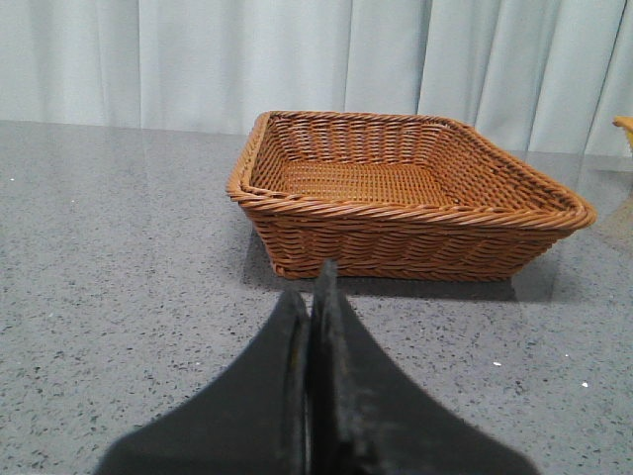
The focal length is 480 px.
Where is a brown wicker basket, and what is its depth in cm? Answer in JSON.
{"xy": [406, 212], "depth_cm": 28.8}
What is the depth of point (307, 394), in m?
0.094
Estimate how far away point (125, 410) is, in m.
0.218
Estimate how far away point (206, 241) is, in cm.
38.5
